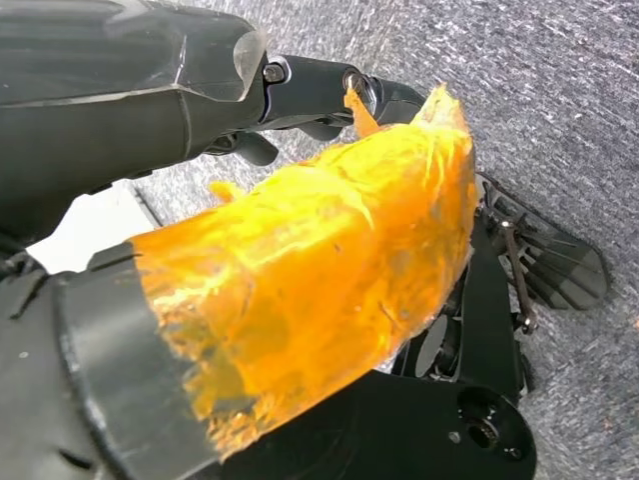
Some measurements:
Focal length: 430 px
is the point at <620, 74> nearer to camera compared to the point at <588, 417>
Answer yes or no.
Yes.
is the point at <638, 158> nearer to camera compared to the point at <432, 37>
Answer yes or no.
Yes.
What's the depth of the point at <612, 212> in this frame (centimeters)? No need to be exact. Spell it out.
Thirty-six centimetres.
